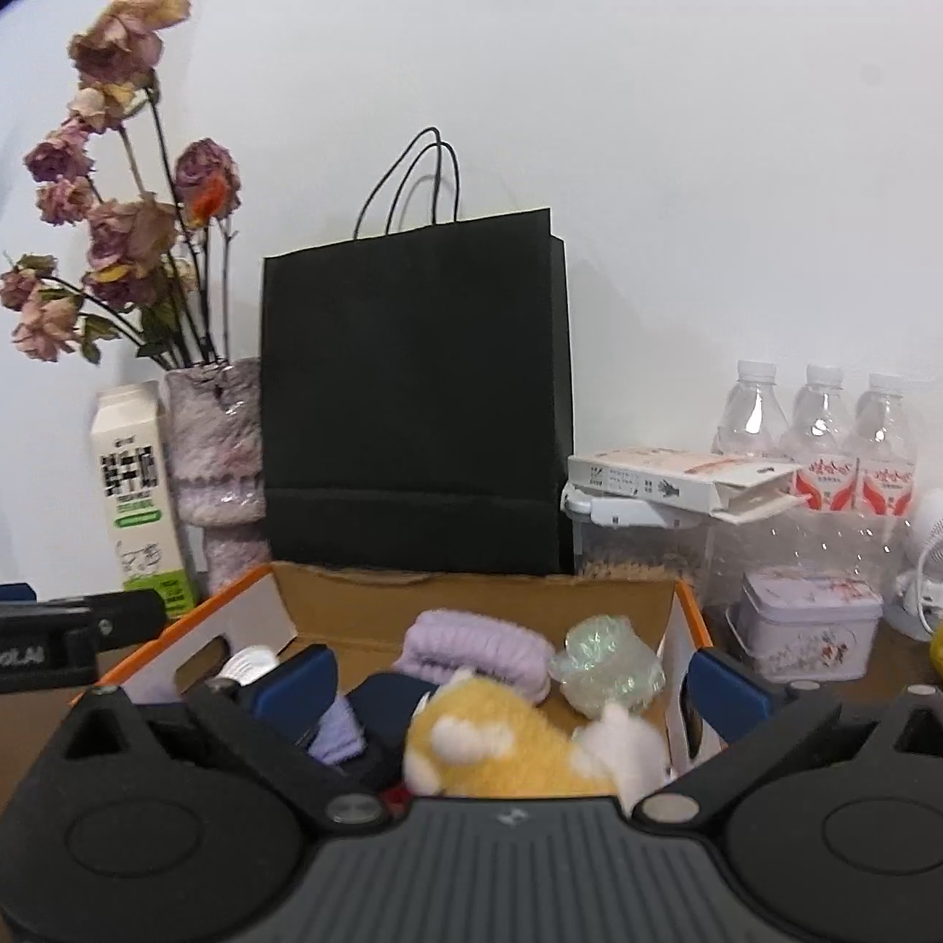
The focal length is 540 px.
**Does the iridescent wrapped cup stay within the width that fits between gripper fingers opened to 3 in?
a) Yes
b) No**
a

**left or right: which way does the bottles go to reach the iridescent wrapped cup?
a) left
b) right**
a

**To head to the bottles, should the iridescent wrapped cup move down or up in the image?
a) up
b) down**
a

